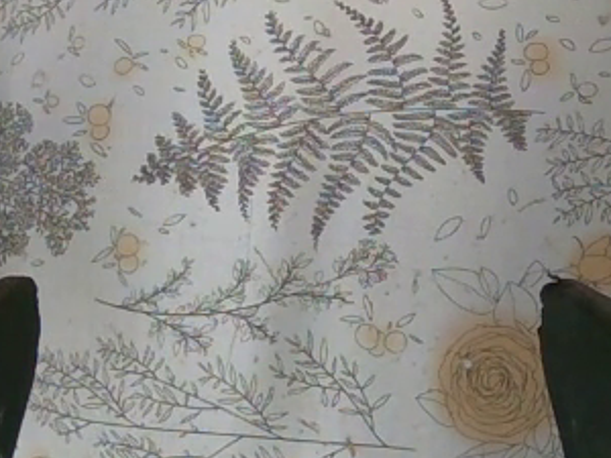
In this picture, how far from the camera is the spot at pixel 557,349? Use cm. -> Approx. 14.3 cm.
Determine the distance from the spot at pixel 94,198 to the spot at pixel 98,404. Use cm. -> Approx. 8.4 cm.
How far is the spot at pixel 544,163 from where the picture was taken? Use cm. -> Approx. 32.4 cm.
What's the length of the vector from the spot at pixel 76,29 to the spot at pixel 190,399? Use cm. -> Approx. 17.1 cm.
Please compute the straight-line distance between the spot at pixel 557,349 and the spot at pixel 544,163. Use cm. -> Approx. 19.2 cm.
